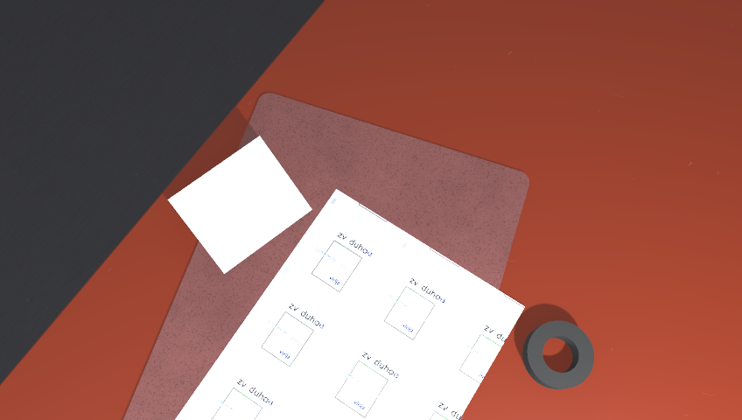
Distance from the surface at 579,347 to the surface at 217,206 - 35 centimeters
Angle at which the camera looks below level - 74°
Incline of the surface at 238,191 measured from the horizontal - 25°
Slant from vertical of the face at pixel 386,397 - 90°
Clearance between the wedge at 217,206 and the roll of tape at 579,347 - 23 centimeters
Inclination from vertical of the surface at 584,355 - 90°
